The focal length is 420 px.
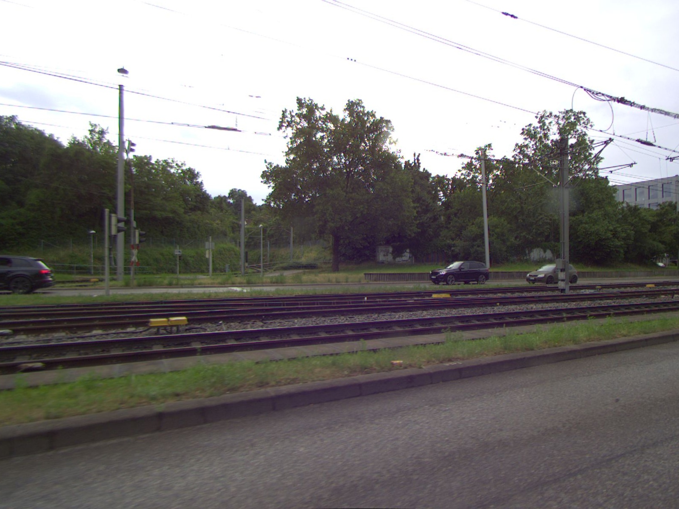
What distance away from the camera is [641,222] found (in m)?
45.9

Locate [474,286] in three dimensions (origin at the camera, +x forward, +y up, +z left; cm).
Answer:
(2236, -170, -737)

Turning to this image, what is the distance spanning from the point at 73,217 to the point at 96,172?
17.2ft

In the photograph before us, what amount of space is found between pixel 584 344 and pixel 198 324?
303 inches

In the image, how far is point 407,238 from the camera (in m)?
45.3

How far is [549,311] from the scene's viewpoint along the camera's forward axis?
1257cm

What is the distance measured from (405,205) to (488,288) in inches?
694

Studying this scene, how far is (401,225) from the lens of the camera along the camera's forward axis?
131ft

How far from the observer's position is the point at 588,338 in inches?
276

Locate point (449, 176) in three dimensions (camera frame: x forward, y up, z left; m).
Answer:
(58.12, 10.52, -15.53)

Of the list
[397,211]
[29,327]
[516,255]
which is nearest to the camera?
[29,327]

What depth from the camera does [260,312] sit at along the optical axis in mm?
11311

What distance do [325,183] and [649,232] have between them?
129 ft

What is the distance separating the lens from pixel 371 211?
37.8 metres

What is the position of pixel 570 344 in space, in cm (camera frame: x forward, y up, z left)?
(653, -140, -374)

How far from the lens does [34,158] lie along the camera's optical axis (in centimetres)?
4626

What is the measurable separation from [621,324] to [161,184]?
55.3m

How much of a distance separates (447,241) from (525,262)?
805cm

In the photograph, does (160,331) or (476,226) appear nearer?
(160,331)

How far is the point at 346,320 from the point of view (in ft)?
32.1

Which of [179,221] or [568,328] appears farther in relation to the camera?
[179,221]

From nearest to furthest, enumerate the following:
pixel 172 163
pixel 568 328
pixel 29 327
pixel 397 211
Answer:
pixel 568 328, pixel 29 327, pixel 397 211, pixel 172 163

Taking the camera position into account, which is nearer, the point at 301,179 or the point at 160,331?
the point at 160,331
